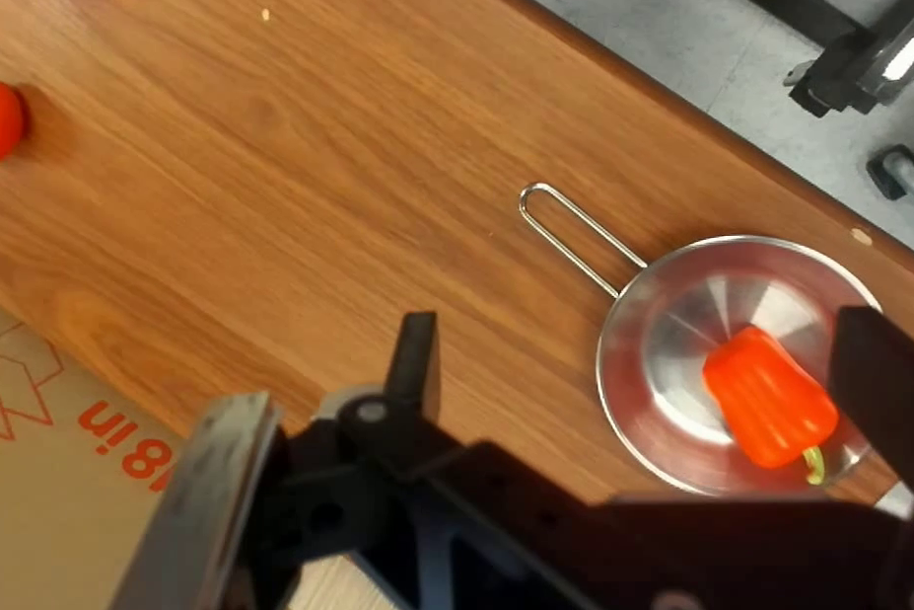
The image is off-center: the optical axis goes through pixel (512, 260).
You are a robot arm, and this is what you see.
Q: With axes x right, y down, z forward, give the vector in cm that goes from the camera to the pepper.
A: (12.6, 7.0, 33.5)
